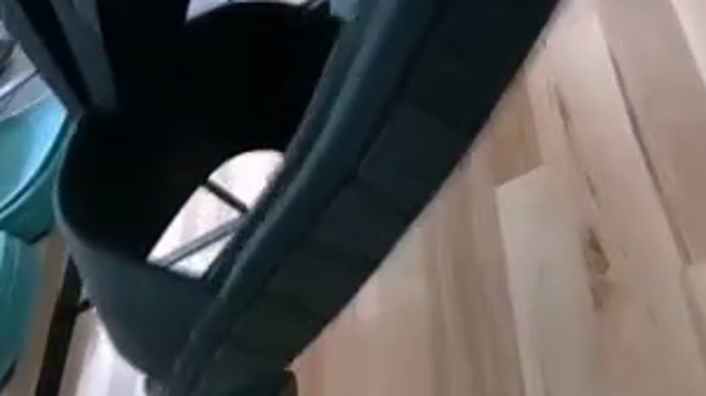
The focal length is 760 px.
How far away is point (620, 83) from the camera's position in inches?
17.46

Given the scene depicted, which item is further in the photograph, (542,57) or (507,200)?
(542,57)

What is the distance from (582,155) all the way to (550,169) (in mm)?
21

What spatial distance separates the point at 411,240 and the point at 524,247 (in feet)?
0.281

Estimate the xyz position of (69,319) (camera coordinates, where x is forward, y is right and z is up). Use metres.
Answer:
(0.717, -0.249, -0.111)

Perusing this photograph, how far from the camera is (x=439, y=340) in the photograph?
0.427 metres

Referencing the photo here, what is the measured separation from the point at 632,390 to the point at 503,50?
275 mm

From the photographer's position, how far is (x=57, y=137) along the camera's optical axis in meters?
0.424

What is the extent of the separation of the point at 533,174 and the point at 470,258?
63 mm

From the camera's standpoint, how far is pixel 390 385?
1.423ft

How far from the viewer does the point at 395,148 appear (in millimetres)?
123

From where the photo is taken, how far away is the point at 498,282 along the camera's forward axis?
42.3cm

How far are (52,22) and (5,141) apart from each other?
344 mm

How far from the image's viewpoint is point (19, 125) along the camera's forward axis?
49.0 cm

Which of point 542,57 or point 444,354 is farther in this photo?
point 542,57

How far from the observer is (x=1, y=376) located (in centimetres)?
38.6

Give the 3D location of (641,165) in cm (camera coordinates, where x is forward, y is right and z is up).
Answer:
(40.2, 15.8, 1.9)

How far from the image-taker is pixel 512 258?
1.392ft

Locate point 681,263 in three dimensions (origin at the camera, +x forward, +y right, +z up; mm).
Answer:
(354, 162, -32)

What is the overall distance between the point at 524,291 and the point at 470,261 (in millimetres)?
47
